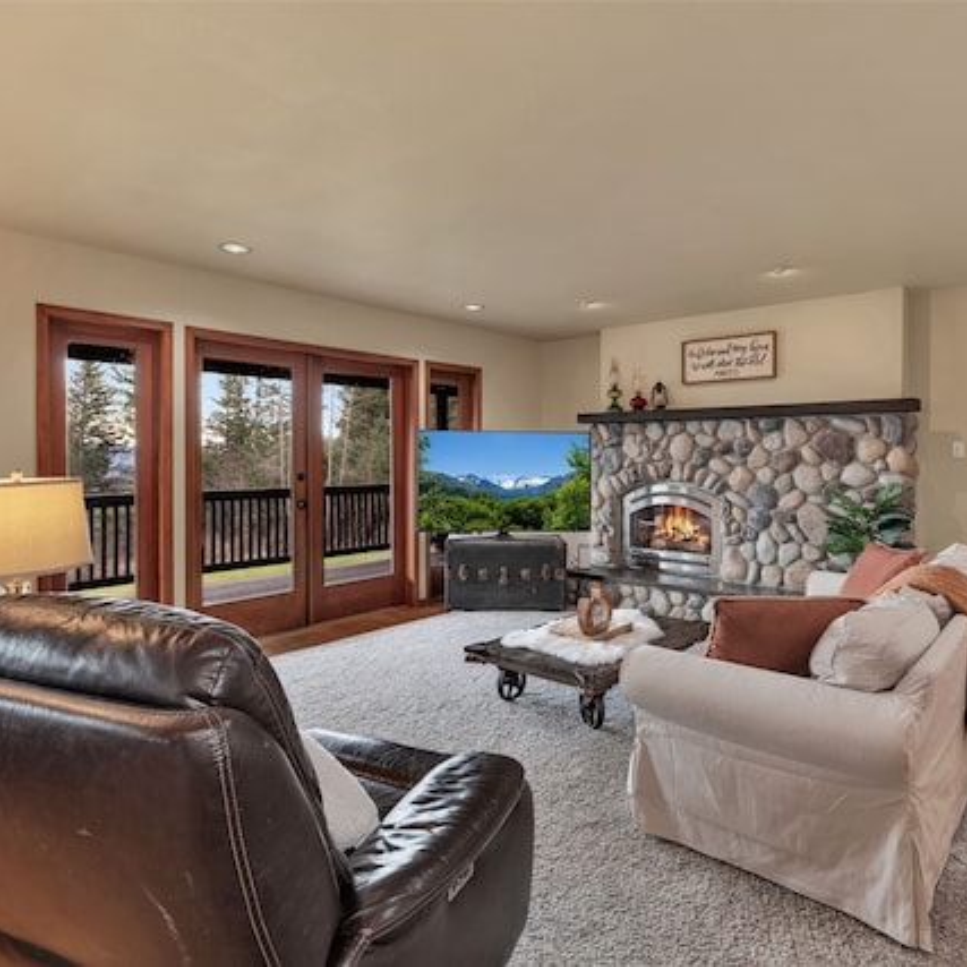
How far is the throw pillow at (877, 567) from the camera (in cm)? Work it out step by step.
Opposite edges: (841, 596), (913, 547)
Real size ≈ 38.8 cm
Size in pixels = √((913 - 841)² + (596 - 547)²) = 87 px
Focal length ≈ 680 px
Distance from the camera = focal length × real size / size in pixels = 680 × 38.8 / 87 = 303.3 cm
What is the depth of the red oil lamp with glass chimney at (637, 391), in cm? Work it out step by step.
Opposite edges: (640, 366), (636, 411)
Real size ≈ 37.1 cm
Size in pixels = √((640 - 636)² + (411 - 366)²) = 45 px
Distance from the camera = focal length × real size / size in pixels = 680 × 37.1 / 45 = 560.6 cm
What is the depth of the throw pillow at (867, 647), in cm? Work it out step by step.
Opposite edges: (919, 590), (834, 685)
Real size ≈ 33.1 cm
Size in pixels = √((919 - 834)² + (685 - 590)²) = 127 px
Distance from the camera = focal length × real size / size in pixels = 680 × 33.1 / 127 = 177.2 cm
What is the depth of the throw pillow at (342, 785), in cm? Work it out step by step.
Opposite edges: (307, 730), (345, 852)
Real size ≈ 21.6 cm
Size in pixels = √((345 - 307)² + (852 - 730)²) = 128 px
Distance from the camera = focal length × real size / size in pixels = 680 × 21.6 / 128 = 114.8 cm
